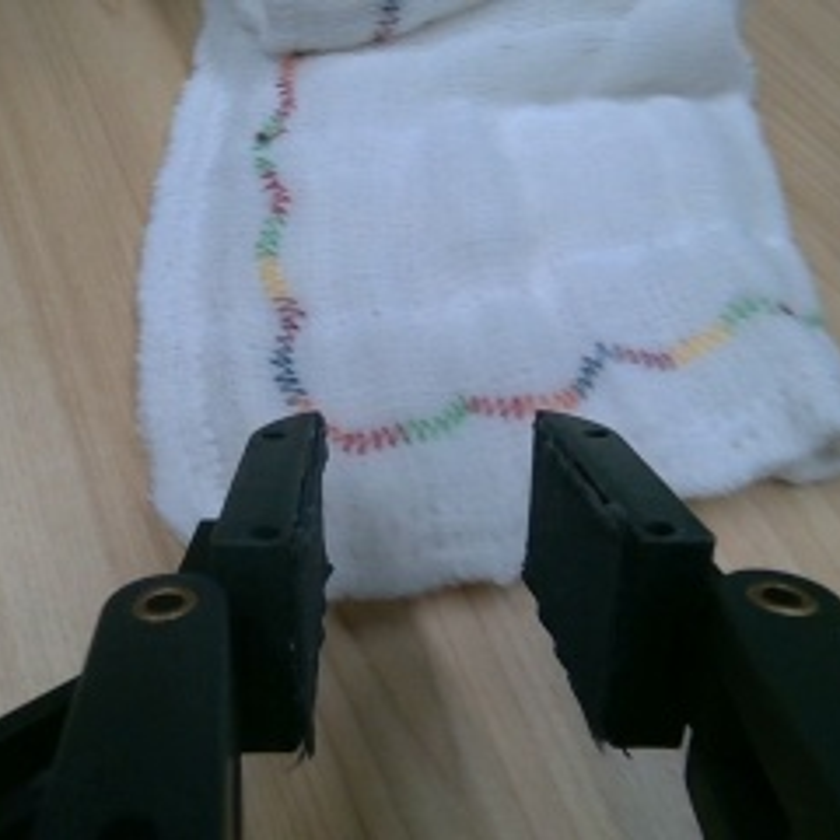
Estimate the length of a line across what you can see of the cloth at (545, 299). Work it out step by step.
Actual size ≈ 14.8 cm
Edge pixels: (141, 299), (817, 299)
Size in pixels = 817 - 141 = 676 px
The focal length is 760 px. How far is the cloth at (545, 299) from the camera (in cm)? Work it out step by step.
Distance from the camera = focal length * actual size / size in pixels = 760 * 14.8 / 676 = 16.6 cm
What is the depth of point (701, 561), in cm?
6.9
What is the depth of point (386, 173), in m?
0.168
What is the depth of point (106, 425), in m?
0.141
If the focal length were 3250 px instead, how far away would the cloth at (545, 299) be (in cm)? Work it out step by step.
Distance from the camera = focal length * actual size / size in pixels = 3250 * 14.8 / 676 = 71.2 cm
